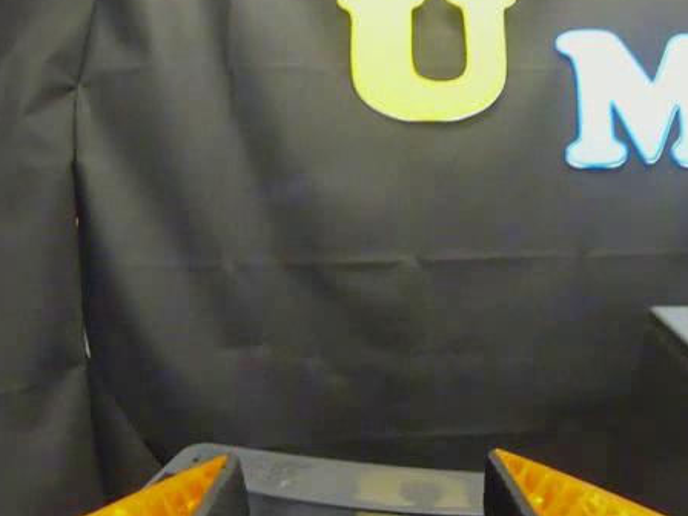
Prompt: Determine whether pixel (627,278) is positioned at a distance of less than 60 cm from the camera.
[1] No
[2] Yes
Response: 1

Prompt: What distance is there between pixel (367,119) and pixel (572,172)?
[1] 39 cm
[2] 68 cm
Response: 1

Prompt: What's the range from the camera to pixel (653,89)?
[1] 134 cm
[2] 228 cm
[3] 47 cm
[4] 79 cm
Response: 4

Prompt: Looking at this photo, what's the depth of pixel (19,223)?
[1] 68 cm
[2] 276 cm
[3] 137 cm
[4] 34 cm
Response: 1

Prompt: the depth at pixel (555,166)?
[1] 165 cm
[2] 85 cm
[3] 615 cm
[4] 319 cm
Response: 2

